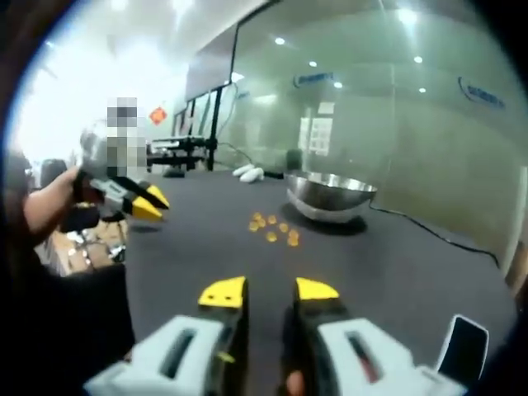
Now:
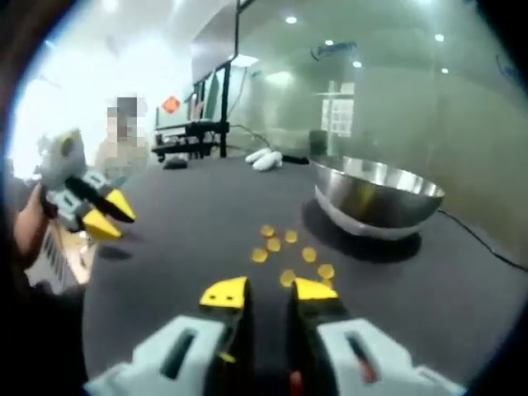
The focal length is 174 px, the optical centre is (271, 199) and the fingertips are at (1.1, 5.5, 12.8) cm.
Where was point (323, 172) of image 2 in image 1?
[292, 180]
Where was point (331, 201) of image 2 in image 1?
[297, 197]
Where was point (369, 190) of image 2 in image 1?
[323, 189]
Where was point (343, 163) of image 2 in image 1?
[308, 174]
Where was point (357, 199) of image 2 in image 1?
[315, 195]
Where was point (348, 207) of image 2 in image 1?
[308, 200]
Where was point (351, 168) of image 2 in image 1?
[313, 177]
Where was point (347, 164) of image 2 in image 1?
[311, 175]
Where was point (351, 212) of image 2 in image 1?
[311, 202]
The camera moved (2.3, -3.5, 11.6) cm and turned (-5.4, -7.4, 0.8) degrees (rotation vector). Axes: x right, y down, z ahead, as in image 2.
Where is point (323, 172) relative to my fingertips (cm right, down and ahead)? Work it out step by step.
In image 1: (292, 180)
Lens distortion: small
Corrected for the turn = (292, 180) rotated by (5.4, 7.4, -0.8) degrees = (315, 162)
Parallax in y = 162 - 172 = -10 px
Pixels from centre = 162 - 199 = -37 px
Depth = (focal length · move down - pixels from centre · move ahead) / parallax = (174 · (-3.5) - (-37) · 11.6) / (-10) = (-609 - (-429.2)) / (-10) = -179.8 / (-10) = 18.0 cm
Right of the camera ≈ 5.6 cm
Down from the camera ≈ -2.9 cm
Offset = (right, down, depth) - fingertips = (5.6, -2.9, 18.0) - (1.1, 5.5, 12.8) = (4.5, -8.4, 5.2) cm
Is that point where the fingertips would close? no
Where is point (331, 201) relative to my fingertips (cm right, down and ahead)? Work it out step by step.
In image 1: (297, 197)
Lens distortion: small
Corrected for the turn = (297, 197) rotated by (5.4, 7.4, -0.8) degrees = (321, 180)
Parallax in y = 180 - 201 = -21 px
Pixels from centre = 180 - 199 = -19 px
Depth = (focal length · move down - pixels from centre · move ahead) / parallax = (174 · (-3.5) - (-19) · 11.6) / (-21) = (-609 - (-220.4)) / (-21) = -388.6 / (-21) = 18.5 cm
Right of the camera ≈ 6.6 cm
Down from the camera ≈ 0.2 cm
Offset = (right, down, depth) - fingertips = (6.6, 0.2, 18.5) - (1.1, 5.5, 12.8) = (5.5, -5.3, 5.7) cm
Is that point where the fingertips would close? no
